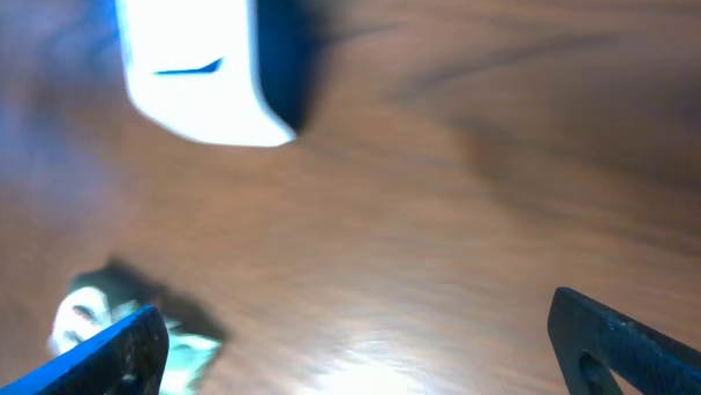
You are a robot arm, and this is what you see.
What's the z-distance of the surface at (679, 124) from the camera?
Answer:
16.4 centimetres
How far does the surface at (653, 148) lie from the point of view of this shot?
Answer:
16.7 centimetres
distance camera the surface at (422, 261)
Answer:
20.2 centimetres
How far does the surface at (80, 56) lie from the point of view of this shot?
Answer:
35.5 centimetres
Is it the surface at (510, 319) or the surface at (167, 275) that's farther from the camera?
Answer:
the surface at (167, 275)
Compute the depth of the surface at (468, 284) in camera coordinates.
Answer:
19.2 centimetres
